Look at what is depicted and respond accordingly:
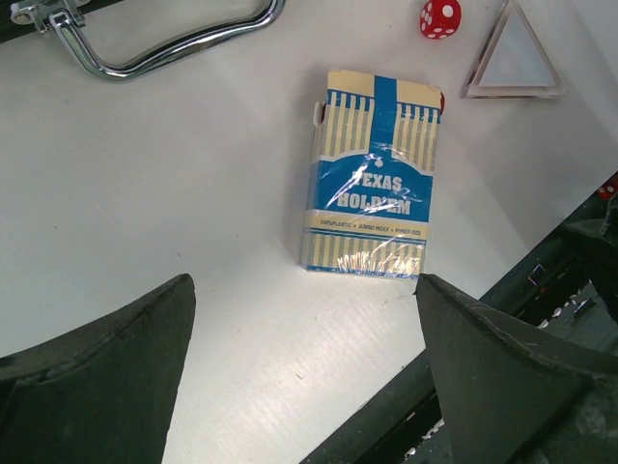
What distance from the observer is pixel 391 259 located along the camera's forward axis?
8.79 inches

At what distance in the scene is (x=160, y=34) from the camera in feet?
0.714

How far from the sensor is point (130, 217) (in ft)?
0.711

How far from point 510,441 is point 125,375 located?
0.269 feet

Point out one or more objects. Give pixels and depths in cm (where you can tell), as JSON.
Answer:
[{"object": "red die", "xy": [441, 15]}, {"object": "blue-and-cream card box", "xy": [370, 184], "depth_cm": 22.0}]

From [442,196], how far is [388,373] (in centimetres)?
11.1

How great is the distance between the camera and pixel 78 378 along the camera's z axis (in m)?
0.074

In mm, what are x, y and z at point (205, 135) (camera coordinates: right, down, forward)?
(-56, -52, 224)

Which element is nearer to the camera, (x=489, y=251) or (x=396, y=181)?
(x=396, y=181)

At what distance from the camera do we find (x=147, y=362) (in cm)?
10.4

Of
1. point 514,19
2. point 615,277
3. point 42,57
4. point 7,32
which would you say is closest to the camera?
point 7,32

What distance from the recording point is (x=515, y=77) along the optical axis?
254 mm

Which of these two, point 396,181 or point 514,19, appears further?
point 514,19

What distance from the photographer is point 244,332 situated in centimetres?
23.0

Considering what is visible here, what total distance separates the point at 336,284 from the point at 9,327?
0.170m

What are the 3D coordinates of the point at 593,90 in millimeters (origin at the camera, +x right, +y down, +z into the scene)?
(188, -94, 272)

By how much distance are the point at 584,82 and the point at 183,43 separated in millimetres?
253

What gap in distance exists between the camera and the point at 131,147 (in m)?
0.216
